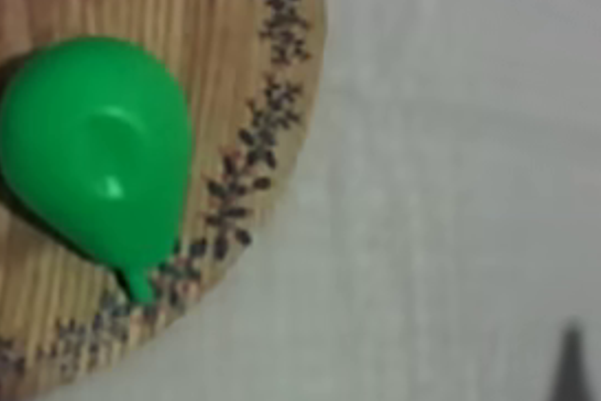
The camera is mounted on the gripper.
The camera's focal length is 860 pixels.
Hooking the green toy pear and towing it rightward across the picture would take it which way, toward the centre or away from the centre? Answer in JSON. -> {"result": "toward the centre"}
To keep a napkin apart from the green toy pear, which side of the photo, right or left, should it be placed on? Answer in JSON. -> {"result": "right"}
